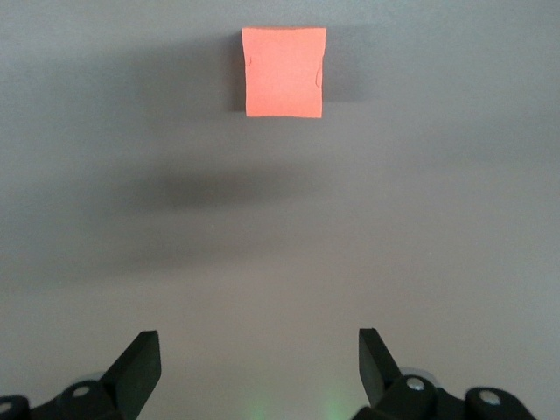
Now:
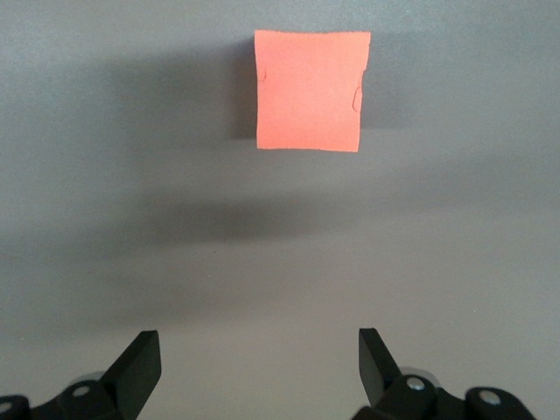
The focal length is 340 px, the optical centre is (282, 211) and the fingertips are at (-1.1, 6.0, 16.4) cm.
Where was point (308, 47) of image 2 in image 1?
[281, 39]
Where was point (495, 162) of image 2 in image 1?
[439, 128]
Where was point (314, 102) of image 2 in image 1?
[288, 80]
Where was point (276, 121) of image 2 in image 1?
[259, 95]
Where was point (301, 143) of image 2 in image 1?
[279, 112]
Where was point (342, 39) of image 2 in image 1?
[306, 33]
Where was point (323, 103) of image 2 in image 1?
[294, 81]
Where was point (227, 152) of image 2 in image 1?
[225, 121]
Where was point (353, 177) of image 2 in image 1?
[326, 142]
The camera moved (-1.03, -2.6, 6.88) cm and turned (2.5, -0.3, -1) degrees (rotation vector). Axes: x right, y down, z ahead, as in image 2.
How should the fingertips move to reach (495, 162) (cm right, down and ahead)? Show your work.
In image 1: (439, 128)
Lens distortion: small
Corrected for the turn = (439, 128) rotated by (-2.5, 0.3, 1) degrees = (441, 146)
Parallax in x = 441 - 495 = -54 px
Pixels from centre = 441 - 282 = 159 px
Depth = (focal length × move right - pixels from centre × move ahead) / parallax = (340 × (-1.03) - 159 × 6.88) / (-54) = (-350.2 - 1093.92) / (-54) = -1444.12 / (-54) = 26.7 cm
Right of the camera ≈ 17.0 cm
Down from the camera ≈ -3.9 cm
Offset = (right, down, depth) - fingertips = (17.0, -3.9, 26.7) - (-1.1, 6.0, 16.4) = (18.1, -9.9, 10.3) cm
Between the fingers? no
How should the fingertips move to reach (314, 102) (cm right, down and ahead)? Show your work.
In image 1: (288, 80)
Lens distortion: small
Corrected for the turn = (288, 80) rotated by (-2.5, 0.3, 1) degrees = (292, 97)
Parallax in x = 292 - 314 = -22 px
Pixels from centre = 292 - 282 = 10 px
Depth = (focal length × move right - pixels from centre × move ahead) / parallax = (340 × (-1.03) - 10 × 6.88) / (-22) = (-350.2 - 68.8) / (-22) = -419 / (-22) = 19.0 cm
Right of the camera = (x - centre x) × depth / focal length = (314 - 282) × 19.0 / 340 = 1.8 cm
Down from the camera = (y - centre y) × depth / focal length = (102 - 211) × 19.0 / 340 = -6.1 cm
Offset = (right, down, depth) - fingertips = (1.8, -6.1, 19.0) - (-1.1, 6.0, 16.4) = (2.9, -12.1, 2.6) cm
Between the fingers? no
